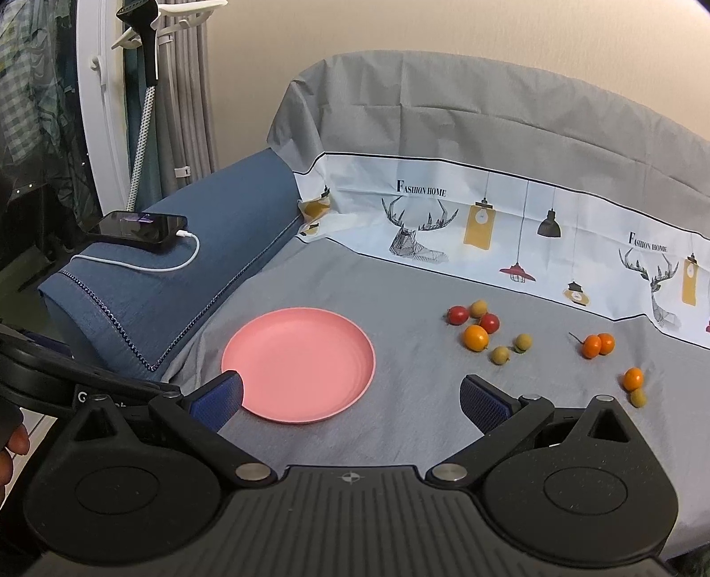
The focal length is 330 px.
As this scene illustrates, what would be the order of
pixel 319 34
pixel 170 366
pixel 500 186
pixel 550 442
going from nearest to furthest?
pixel 550 442 → pixel 170 366 → pixel 500 186 → pixel 319 34

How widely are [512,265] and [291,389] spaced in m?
0.521

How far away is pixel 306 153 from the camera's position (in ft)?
2.407

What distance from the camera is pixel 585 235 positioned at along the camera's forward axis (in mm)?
633

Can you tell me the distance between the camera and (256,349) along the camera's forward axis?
1.451 ft

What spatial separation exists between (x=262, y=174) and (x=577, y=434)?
2.285 ft

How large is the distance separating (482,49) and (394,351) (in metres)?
0.742

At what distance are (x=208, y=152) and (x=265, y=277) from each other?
0.746m

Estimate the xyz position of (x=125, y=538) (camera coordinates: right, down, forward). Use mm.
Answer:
(-35, 38, 31)

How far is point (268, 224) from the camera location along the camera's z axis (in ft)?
2.053

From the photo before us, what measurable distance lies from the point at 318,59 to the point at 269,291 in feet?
2.324

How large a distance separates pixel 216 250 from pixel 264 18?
825mm

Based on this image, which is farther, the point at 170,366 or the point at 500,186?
the point at 500,186

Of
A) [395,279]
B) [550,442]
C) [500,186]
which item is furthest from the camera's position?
[500,186]

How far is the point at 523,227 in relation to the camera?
2.258ft

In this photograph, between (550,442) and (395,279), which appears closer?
(550,442)

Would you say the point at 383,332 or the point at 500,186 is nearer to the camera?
the point at 383,332

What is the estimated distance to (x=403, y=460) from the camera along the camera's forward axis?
12.92 inches

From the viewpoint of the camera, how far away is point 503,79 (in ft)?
1.956

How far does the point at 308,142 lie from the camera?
728 mm

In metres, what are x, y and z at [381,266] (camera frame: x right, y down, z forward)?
(0.052, -0.042, 0.647)

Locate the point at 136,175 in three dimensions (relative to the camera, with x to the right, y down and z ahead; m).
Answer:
(-0.568, -0.300, 0.698)

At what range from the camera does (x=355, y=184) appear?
0.774 m
